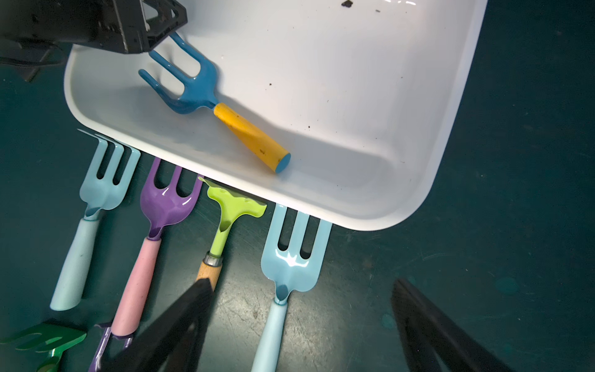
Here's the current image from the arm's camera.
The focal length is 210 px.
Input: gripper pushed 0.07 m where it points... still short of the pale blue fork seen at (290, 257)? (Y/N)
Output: Y
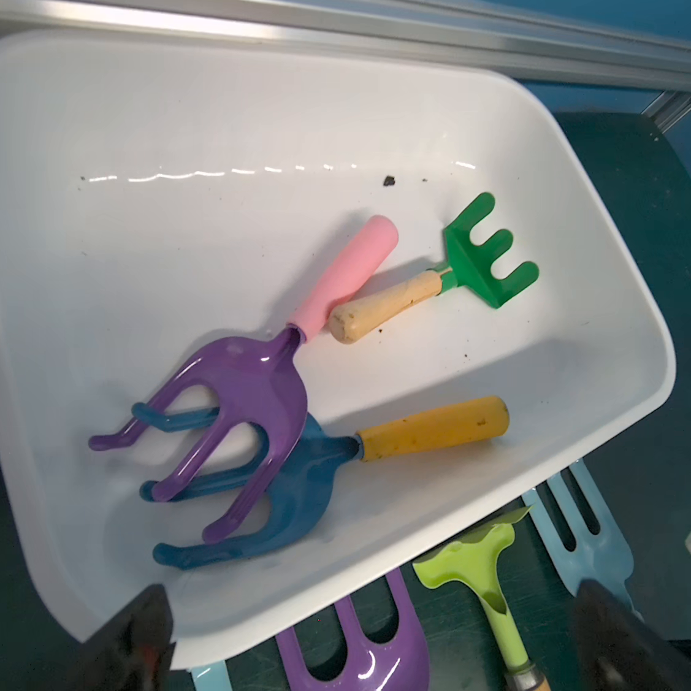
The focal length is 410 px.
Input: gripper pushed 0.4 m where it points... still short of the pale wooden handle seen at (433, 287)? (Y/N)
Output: N
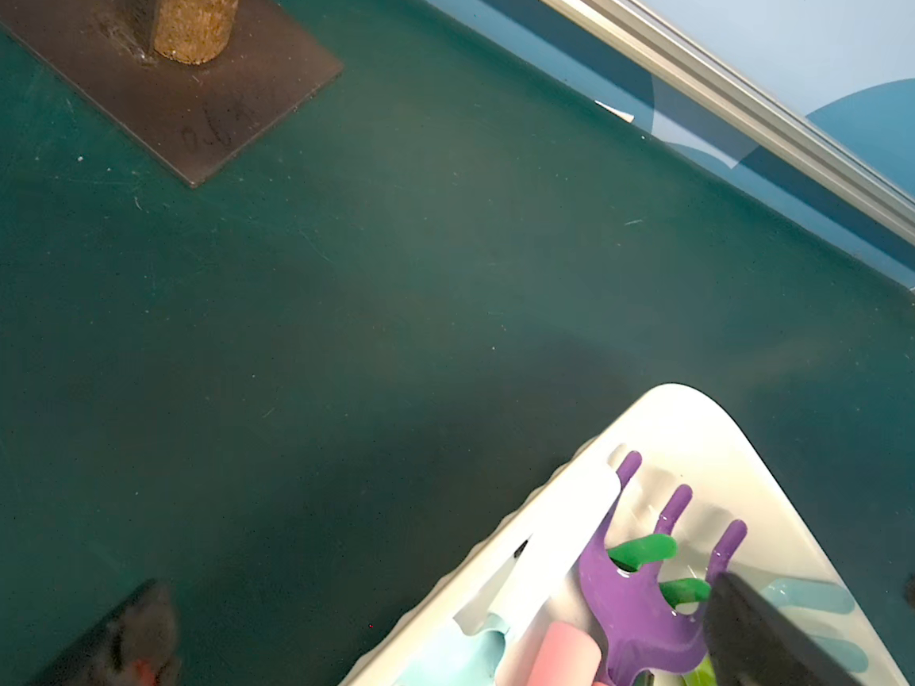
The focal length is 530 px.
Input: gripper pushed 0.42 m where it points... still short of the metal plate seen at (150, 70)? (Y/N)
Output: N
